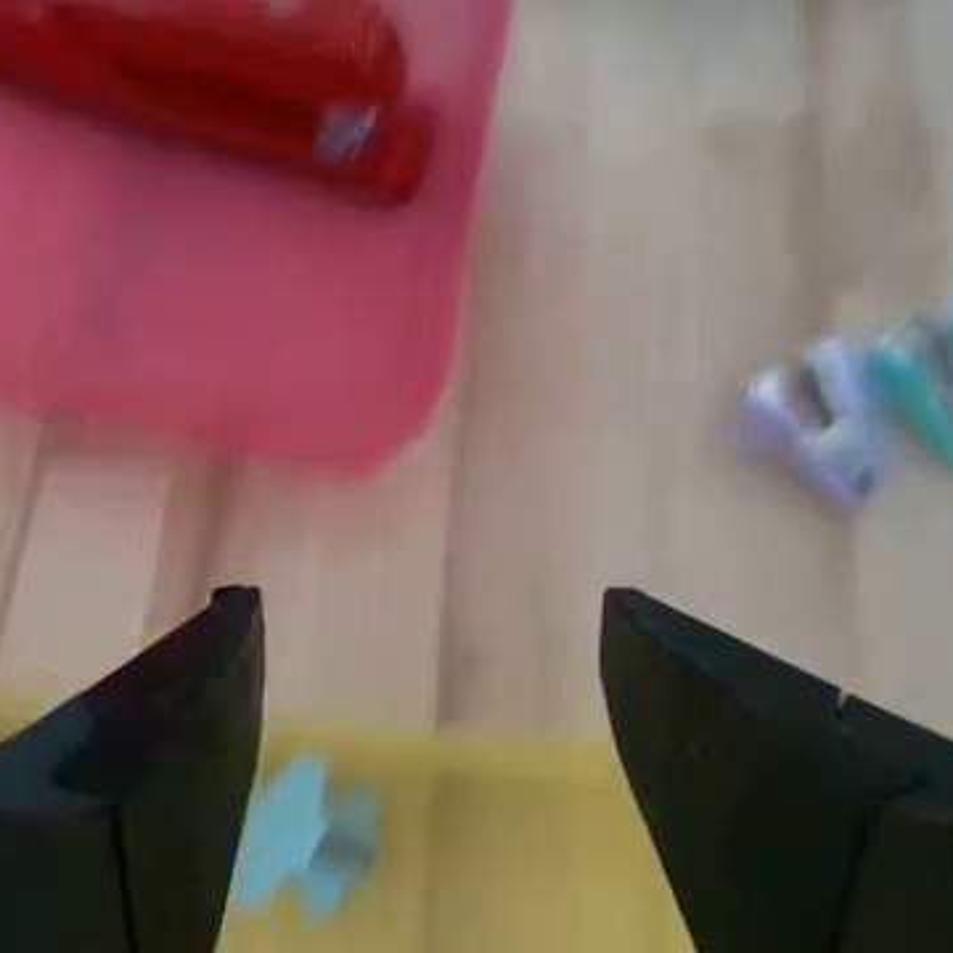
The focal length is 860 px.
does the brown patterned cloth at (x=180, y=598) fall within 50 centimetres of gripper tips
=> Not found.
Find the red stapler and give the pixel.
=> (x=181, y=78)
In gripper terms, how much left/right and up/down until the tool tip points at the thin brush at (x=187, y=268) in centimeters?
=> No thin brush visible.
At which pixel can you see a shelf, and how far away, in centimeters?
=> Can't see any shelf.
